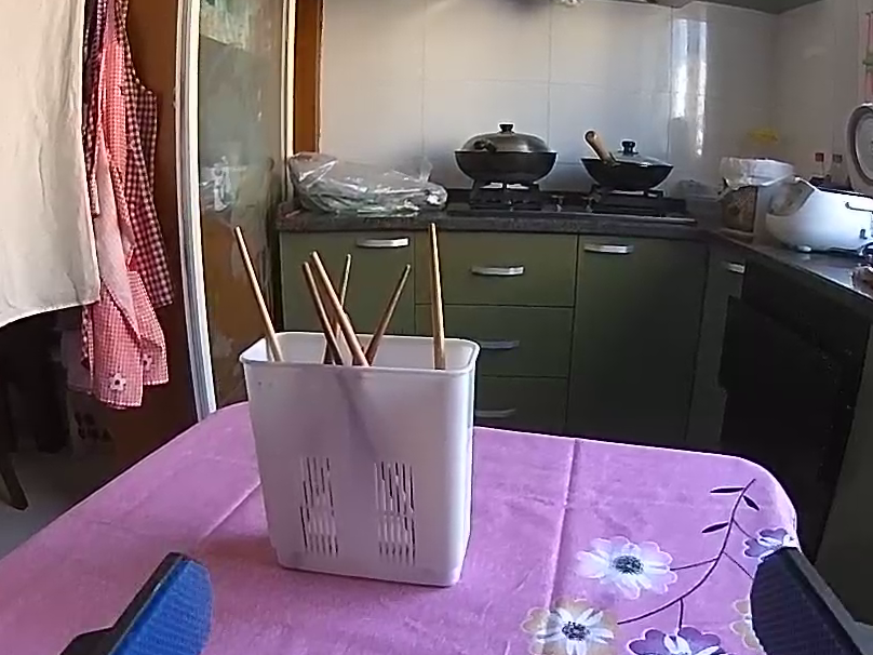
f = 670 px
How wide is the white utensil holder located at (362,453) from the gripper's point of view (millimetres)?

I'd say 140 millimetres.

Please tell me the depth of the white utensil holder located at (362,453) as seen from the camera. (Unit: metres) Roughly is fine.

0.40 metres, roughly.

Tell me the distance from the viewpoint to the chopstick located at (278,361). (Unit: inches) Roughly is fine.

About 15 inches.

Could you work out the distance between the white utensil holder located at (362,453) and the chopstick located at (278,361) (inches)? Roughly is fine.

Close to 3 inches.

